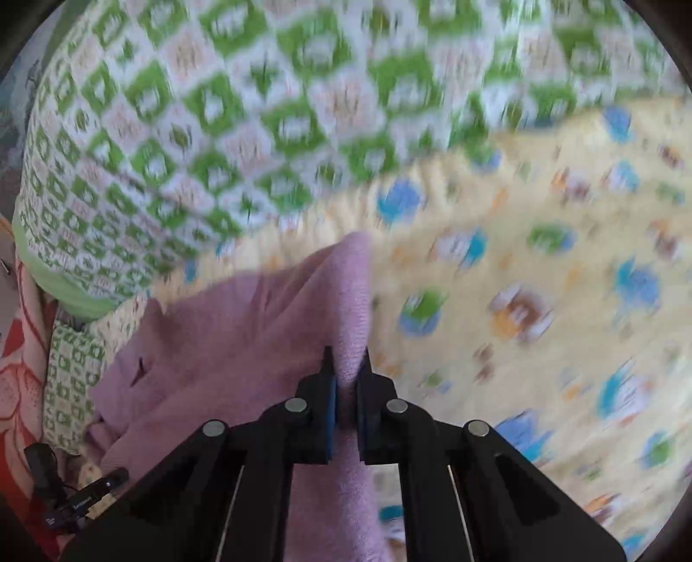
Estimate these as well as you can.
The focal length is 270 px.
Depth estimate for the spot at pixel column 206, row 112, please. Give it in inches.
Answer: 5.4 inches
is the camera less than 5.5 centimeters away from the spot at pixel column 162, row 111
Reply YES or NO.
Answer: NO
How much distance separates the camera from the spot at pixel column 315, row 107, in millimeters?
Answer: 143 millimeters
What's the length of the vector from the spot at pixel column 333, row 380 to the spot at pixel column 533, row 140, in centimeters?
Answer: 19.7 centimeters
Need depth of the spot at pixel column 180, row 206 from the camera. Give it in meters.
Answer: 0.212 meters
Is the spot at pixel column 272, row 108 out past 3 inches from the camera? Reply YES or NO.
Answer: YES
